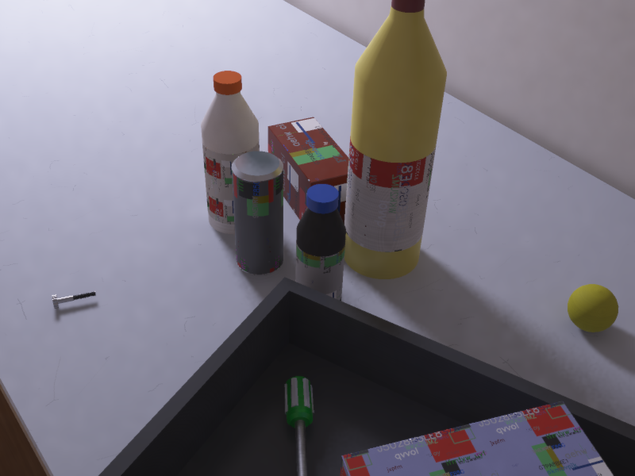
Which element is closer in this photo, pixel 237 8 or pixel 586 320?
pixel 586 320

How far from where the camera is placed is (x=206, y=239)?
2.858 feet

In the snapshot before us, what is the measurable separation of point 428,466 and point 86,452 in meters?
0.312

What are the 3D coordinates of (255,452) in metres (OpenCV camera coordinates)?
(-0.053, 0.186, 0.646)

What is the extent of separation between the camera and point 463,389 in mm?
651

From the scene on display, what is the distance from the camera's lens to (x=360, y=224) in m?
0.791

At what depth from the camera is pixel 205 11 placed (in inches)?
54.36

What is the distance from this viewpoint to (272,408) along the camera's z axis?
683mm

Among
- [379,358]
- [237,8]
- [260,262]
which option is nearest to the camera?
[379,358]

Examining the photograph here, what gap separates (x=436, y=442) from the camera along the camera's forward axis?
1.683 ft

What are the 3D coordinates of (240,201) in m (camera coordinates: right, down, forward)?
(-0.079, -0.037, 0.765)

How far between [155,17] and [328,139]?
0.611 metres

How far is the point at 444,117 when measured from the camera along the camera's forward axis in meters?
1.105

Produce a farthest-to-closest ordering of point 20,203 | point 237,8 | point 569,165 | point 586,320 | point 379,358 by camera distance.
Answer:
point 237,8 → point 569,165 → point 20,203 → point 586,320 → point 379,358

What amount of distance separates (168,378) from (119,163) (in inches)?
15.02

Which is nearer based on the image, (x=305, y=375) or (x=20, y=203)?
(x=305, y=375)

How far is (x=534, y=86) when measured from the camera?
1035 millimetres

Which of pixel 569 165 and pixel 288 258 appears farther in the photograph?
pixel 569 165

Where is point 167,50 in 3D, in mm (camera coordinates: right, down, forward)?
(-253, -315, 1252)

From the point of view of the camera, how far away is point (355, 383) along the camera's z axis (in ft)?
2.324

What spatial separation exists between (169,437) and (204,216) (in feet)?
1.195

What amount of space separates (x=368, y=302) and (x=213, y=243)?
19.9 cm

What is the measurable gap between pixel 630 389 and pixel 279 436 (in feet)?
1.120
